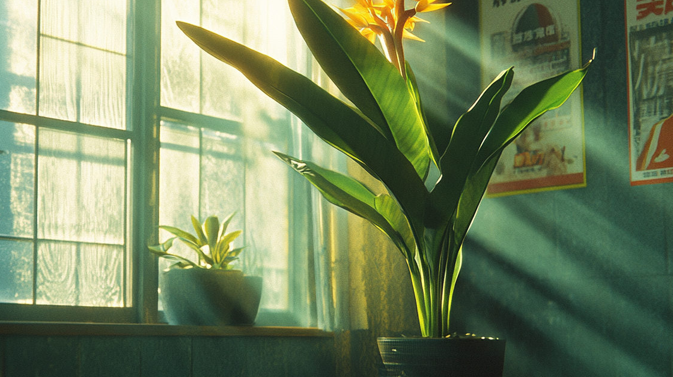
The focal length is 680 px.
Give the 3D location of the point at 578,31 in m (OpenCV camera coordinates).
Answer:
(0.84, -0.55, 2.40)

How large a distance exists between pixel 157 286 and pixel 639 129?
1598 millimetres

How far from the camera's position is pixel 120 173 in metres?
1.71

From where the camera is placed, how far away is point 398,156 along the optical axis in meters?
1.32

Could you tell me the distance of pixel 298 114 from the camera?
1336 millimetres

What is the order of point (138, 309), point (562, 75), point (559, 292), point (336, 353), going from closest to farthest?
1. point (562, 75)
2. point (138, 309)
3. point (336, 353)
4. point (559, 292)

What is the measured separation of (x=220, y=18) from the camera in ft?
6.54

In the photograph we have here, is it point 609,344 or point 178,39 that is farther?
point 609,344

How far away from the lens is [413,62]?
8.23 feet

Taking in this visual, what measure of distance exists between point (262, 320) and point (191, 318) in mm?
317

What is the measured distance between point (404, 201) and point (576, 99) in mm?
1306

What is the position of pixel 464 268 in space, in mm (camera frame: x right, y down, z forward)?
(483, 303, 2608)

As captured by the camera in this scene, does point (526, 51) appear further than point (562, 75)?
Yes

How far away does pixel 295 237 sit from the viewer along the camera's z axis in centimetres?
206

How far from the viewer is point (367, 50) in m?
1.31

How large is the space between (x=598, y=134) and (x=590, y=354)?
74cm

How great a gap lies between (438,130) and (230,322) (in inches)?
28.7

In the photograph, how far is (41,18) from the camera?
5.20ft

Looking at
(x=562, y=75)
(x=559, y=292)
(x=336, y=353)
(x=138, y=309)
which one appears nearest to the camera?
(x=562, y=75)

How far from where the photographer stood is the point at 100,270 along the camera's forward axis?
64.2 inches

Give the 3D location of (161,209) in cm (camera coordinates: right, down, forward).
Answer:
(-46, 5, 180)

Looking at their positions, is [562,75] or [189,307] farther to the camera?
[189,307]

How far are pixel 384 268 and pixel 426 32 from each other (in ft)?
3.10
